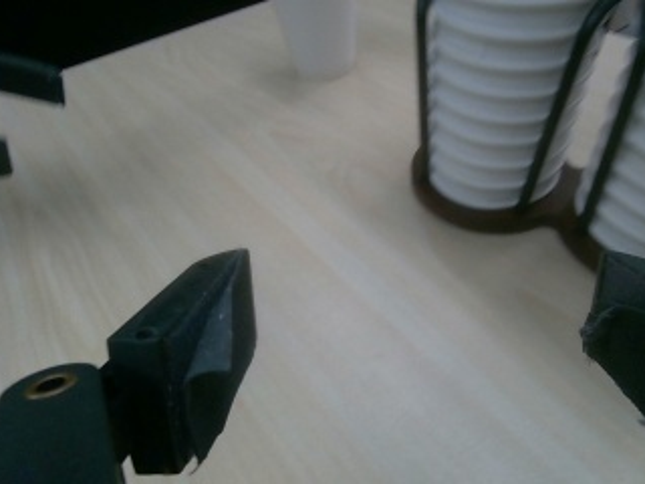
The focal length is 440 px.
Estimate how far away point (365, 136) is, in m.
0.358
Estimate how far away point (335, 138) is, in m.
0.359
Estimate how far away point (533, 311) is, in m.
0.235
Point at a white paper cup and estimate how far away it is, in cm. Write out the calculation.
Pixel: (317, 21)
Edge pixels: (287, 40), (355, 40)
Apparent size = 355 − 287 = 68 px
Physical size ≈ 6.4 cm
Distance from the camera = focal length × physical size ÷ apparent size = 440 × 6.4 ÷ 68 = 41.4 cm
